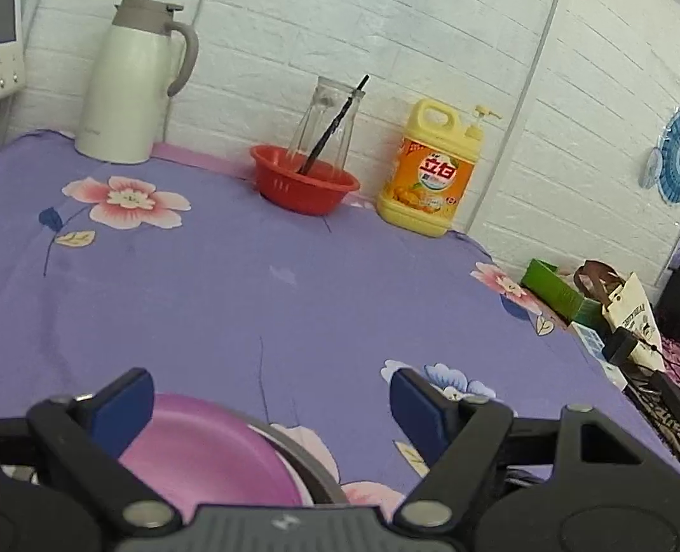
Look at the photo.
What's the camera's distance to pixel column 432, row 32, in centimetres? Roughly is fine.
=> About 81 centimetres from the camera.
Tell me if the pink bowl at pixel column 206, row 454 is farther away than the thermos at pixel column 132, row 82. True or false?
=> false
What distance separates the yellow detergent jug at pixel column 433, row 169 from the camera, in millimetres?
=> Maybe 821 millimetres.
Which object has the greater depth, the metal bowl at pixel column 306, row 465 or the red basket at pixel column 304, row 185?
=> It would be the red basket.
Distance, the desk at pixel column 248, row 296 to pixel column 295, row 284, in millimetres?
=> About 73 millimetres apart.
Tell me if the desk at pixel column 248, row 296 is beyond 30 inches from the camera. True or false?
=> false
